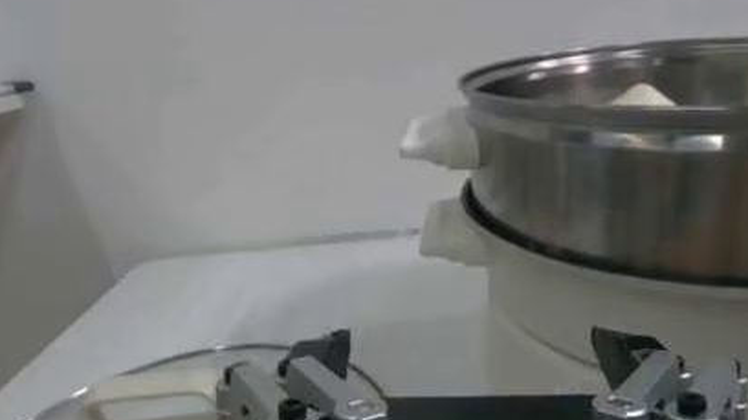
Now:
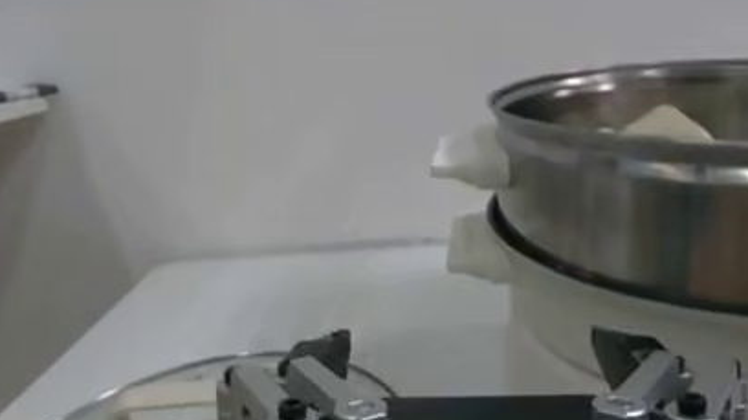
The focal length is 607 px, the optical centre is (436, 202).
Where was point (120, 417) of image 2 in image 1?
[91, 410]
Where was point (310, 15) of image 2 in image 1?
[287, 5]
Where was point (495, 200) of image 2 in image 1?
[469, 184]
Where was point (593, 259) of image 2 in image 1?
[564, 234]
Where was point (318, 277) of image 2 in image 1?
[300, 270]
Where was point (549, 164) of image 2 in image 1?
[519, 139]
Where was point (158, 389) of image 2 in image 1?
[130, 381]
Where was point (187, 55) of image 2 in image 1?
[164, 48]
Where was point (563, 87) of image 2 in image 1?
[538, 69]
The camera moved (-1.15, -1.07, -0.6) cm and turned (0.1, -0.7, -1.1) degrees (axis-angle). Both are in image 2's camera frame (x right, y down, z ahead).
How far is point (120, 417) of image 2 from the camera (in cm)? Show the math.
Match in image 1: (91, 410)
Lens distortion: small
With the camera's turn undone = (91, 410) rotated by (-0.1, 0.7, 1.1) degrees = (97, 403)
Disparity in x = 97 - 120 = -23 px
Pixels from centre = 97 - 436 = -339 px
Depth = (focal length * move right - pixels from centre * move ahead) / disparity = (607 * (-1.15) - (-339) * (-0.6)) / (-23) = (-698.05 - 203.4) / (-23) = -901.45 / (-23) = 39.2 cm
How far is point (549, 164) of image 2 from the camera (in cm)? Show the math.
Match in image 1: (519, 139)
Lens distortion: small
With the camera's turn undone = (519, 139) rotated by (-0.1, 0.7, 1.1) degrees = (528, 142)
Disparity in y = 142 - 164 = -22 px
Pixels from centre = 142 - 202 = -60 px
Depth = (focal length * move down - pixels from centre * move ahead) / disparity = (607 * (-1.07) - (-60) * (-0.6)) / (-22) = (-649.49 - 36) / (-22) = -685.49 / (-22) = 31.2 cm
